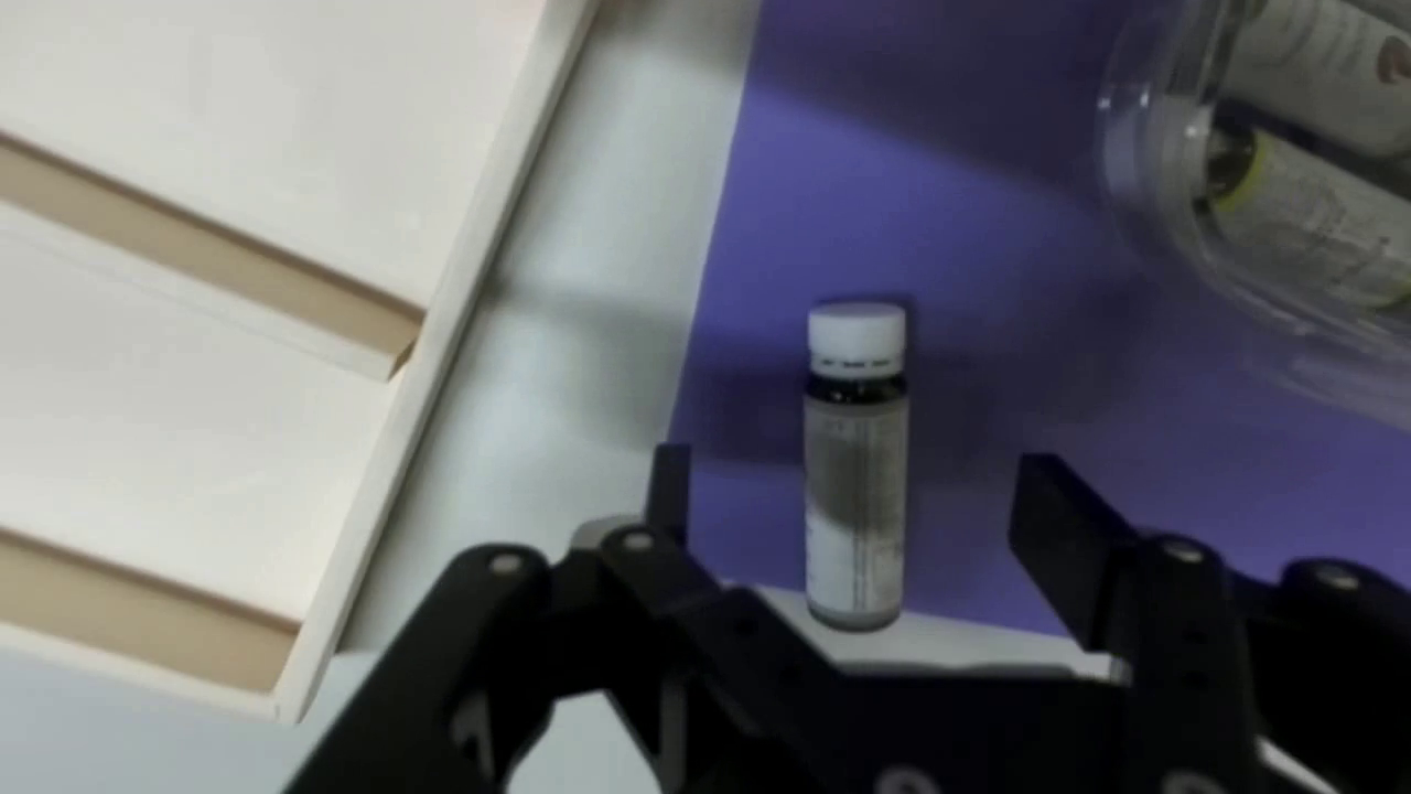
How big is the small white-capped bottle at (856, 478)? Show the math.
Physical span ≈ 8.4 cm
Edges: (856, 302), (856, 630)
Span in the image = 630 - 302 = 328 px
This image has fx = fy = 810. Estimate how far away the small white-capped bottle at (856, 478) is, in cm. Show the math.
Distance from the camera = focal length * physical span / span in the image = 810 * 8.4 / 328 = 20.7 cm
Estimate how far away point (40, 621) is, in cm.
20.1
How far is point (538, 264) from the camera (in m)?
0.190
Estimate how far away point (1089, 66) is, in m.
0.190
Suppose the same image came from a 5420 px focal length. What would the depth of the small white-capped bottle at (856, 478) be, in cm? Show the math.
Distance from the camera = focal length * physical span / span in the image = 5420 * 8.4 / 328 = 138.8 cm
